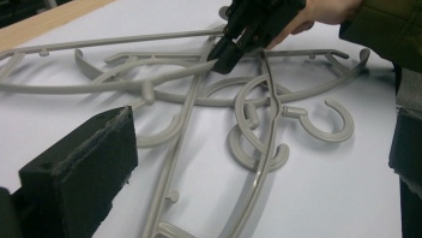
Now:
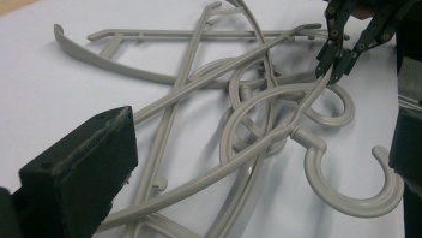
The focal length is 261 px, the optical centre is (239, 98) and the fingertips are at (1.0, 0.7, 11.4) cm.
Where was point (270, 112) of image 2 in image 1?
[273, 129]
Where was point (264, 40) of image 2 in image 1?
[267, 60]
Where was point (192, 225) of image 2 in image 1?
[202, 234]
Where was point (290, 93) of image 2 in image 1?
[292, 110]
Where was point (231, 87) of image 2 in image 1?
[237, 105]
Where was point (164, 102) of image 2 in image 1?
[176, 120]
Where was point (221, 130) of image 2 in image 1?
[227, 146]
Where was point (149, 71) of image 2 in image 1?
[161, 91]
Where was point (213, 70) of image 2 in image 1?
[221, 89]
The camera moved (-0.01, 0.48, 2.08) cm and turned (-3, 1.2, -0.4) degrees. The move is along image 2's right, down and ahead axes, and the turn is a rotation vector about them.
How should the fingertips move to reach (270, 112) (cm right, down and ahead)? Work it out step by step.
In image 1: (273, 129)
Lens distortion: small
With the camera's turn undone = (273, 129) rotated by (3, -1.2, 0.4) degrees = (267, 115)
Parallax in x = 267 - 270 = -3 px, too small to triangulate
Estimated depth ≈ 26.3 cm
Right of the camera = (x - centre x) · depth / focal length = (270 - 239) · 26.3 / 261 = 3.1 cm
Down from the camera = (y - centre y) · depth / focal length = (112 - 98) · 26.3 / 261 = 1.4 cm
Offset = (right, down, depth) - fingertips = (3.1, 1.4, 26.3) - (1.0, 0.7, 11.4) = (2.1, 0.7, 14.9) cm
Is that point where the fingertips would close? no
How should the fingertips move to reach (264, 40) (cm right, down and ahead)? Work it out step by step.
In image 1: (267, 60)
Lens distortion: small
With the camera's turn undone = (267, 60) rotated by (3, -1.2, 0.4) degrees = (262, 46)
Parallax in y = 46 - 40 = 6 px, too small to triangulate
Estimated depth ≈ 34.2 cm
Right of the camera = (x - centre x) · depth / focal length = (264 - 239) · 34.2 / 261 = 3.3 cm
Down from the camera = (y - centre y) · depth / focal length = (40 - 98) · 34.2 / 261 = -7.6 cm
Offset = (right, down, depth) - fingertips = (3.3, -7.6, 34.2) - (1.0, 0.7, 11.4) = (2.3, -8.3, 22.8) cm
Is that point where the fingertips would close? no
